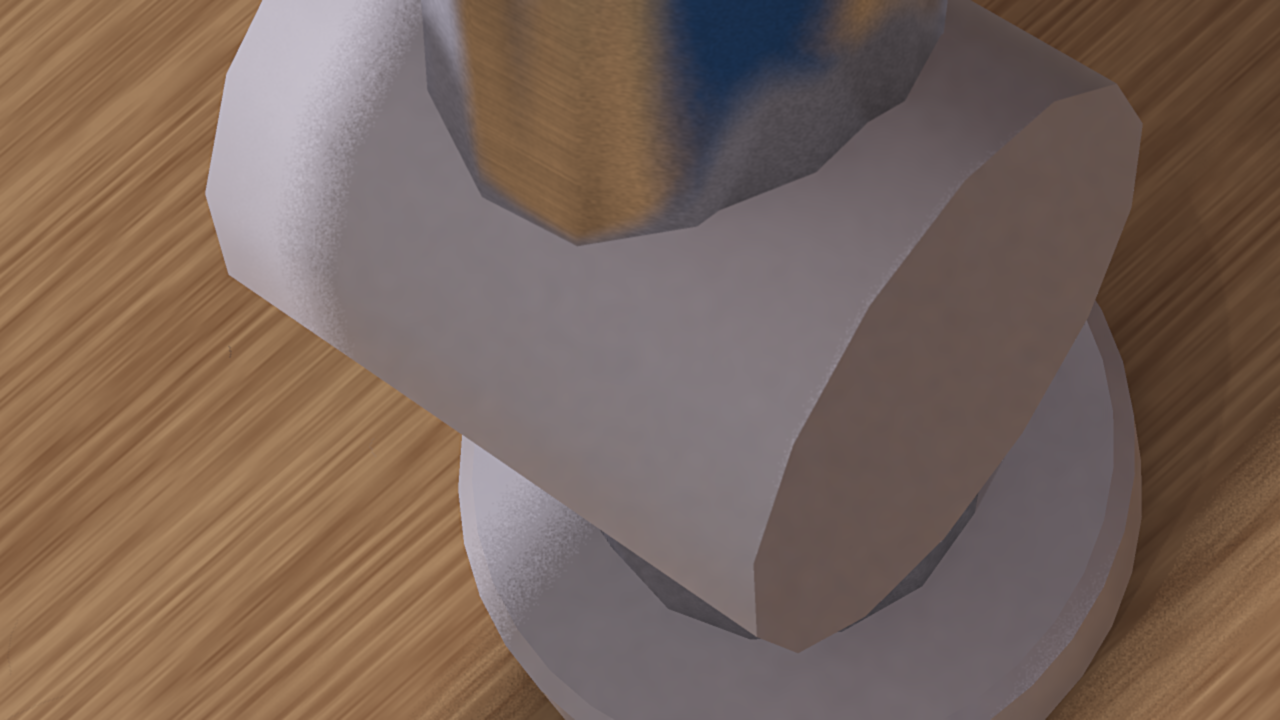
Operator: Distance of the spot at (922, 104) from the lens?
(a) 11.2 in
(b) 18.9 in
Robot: b
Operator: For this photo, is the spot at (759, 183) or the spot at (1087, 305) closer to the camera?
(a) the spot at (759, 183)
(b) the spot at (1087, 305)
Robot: a
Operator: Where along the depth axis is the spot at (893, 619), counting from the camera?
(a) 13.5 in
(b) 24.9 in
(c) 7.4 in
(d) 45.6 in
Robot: b
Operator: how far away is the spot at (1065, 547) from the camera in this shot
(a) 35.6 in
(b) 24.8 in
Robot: b
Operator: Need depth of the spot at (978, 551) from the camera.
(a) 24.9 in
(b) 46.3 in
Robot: a
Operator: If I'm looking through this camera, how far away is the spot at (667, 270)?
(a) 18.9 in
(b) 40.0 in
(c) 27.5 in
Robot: a
